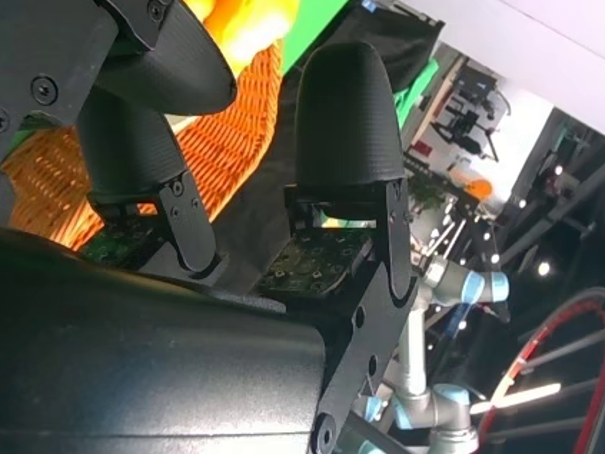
Say whether the spot at (505, 423) sits closer to the lens than the spot at (571, 13) does. No.
Which lies at the greater depth: the spot at (253, 118) or the spot at (466, 404)? The spot at (466, 404).
Is it more than 2 m from the camera to the spot at (595, 78)? Yes.
Between the spot at (571, 13) and the spot at (551, 19), how far is it? 0.10 m.
i need the depth for the spot at (551, 19) 2.45 m.
I want to know how far the spot at (253, 118) is from the spot at (595, 78). 2.52 m.
Depth estimate for the spot at (581, 378), please. 4.65 m.
